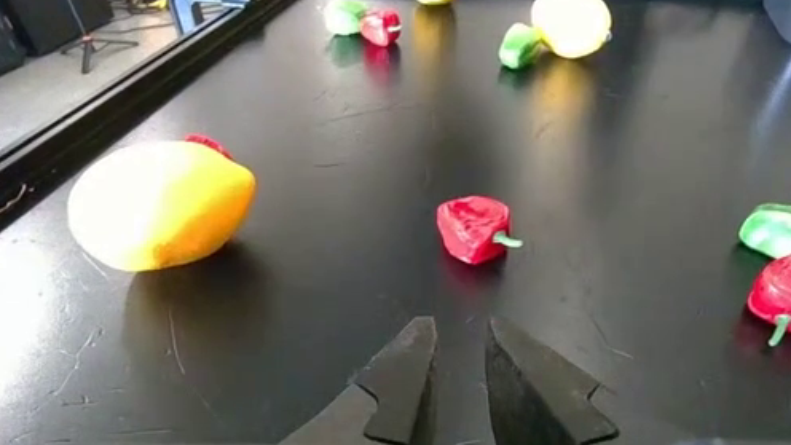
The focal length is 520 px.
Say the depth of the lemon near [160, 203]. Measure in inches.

It's 8.7 inches away.

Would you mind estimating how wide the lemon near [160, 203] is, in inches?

Best guess: 2.2 inches.

